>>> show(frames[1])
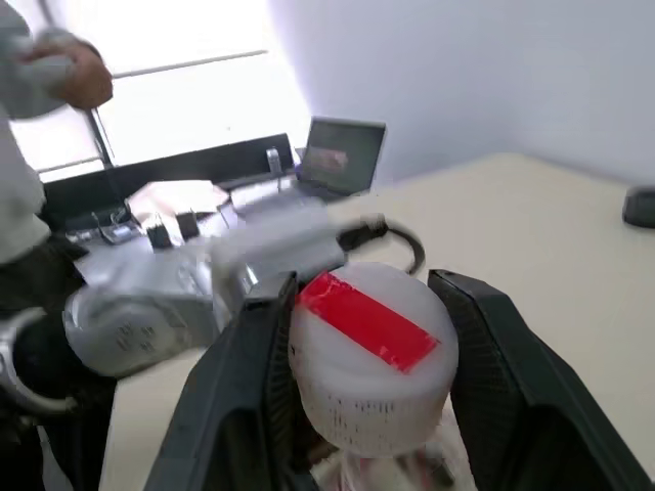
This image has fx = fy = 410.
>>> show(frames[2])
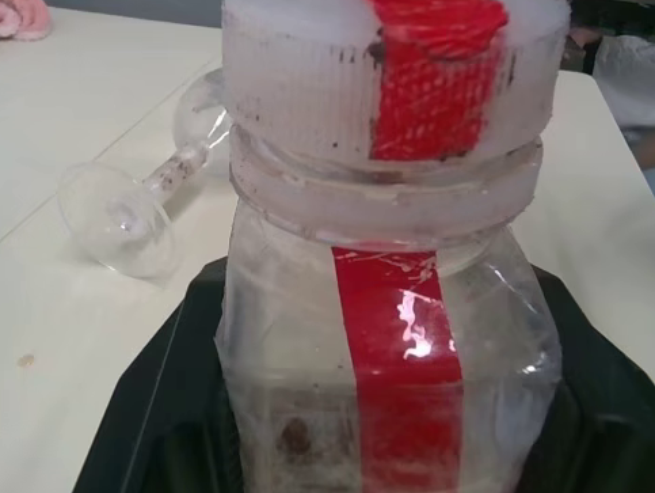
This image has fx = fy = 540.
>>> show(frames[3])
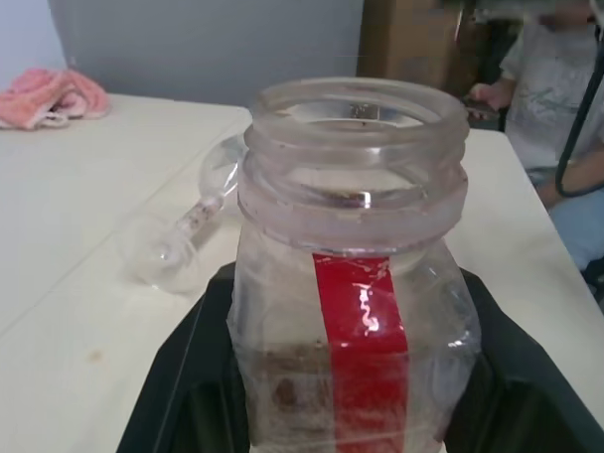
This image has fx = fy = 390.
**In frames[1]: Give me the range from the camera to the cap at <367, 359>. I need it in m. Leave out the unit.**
0.076

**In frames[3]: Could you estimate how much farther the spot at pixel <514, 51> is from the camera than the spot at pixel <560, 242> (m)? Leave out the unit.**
0.589

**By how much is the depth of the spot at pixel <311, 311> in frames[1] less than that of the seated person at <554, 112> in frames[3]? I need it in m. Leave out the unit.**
0.868

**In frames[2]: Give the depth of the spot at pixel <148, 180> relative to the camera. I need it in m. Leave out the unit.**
0.337

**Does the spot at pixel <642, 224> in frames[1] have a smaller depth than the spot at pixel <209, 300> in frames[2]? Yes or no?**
no

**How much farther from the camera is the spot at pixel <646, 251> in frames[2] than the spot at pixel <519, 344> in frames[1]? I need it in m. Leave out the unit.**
0.286

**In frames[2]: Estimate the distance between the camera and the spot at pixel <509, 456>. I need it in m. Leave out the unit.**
0.064

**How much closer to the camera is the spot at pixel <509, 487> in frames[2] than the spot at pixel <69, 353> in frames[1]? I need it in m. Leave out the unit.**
0.172

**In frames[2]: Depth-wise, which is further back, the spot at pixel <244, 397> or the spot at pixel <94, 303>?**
spot at pixel <94, 303>

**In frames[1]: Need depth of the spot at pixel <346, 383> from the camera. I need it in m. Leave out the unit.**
0.074

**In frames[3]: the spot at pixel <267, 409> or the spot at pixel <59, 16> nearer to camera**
spot at pixel <267, 409>

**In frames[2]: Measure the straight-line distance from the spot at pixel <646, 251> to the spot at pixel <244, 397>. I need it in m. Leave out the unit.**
0.361

